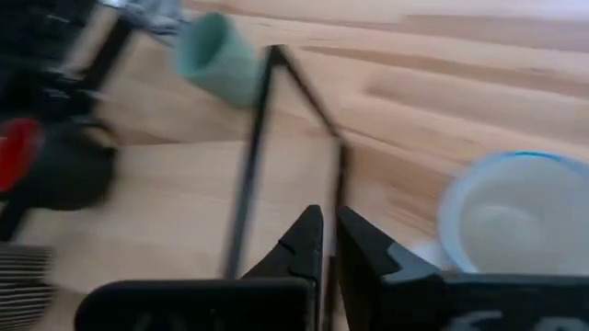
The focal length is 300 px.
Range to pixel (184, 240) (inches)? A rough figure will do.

13 inches

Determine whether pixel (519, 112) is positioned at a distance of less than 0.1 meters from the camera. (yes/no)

no

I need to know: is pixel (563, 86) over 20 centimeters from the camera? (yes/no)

yes

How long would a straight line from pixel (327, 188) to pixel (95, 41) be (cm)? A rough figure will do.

66 centimeters

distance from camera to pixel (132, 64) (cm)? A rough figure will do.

58 centimeters

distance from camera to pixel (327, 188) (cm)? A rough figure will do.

28 centimeters

